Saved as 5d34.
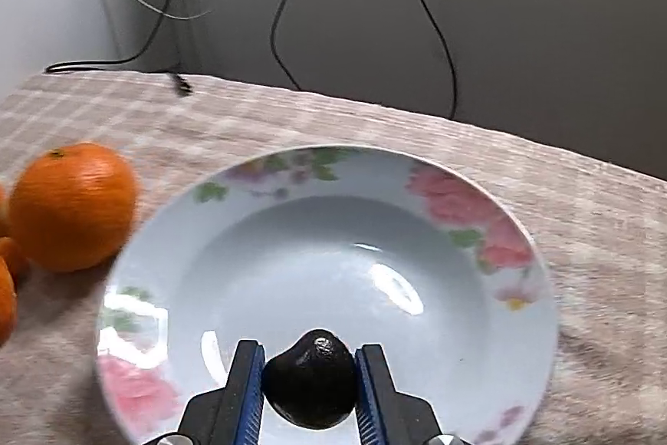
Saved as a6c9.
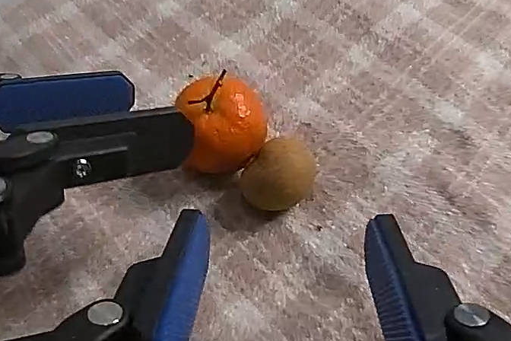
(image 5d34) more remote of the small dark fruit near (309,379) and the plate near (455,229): The plate.
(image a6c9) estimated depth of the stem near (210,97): 0.17 m.
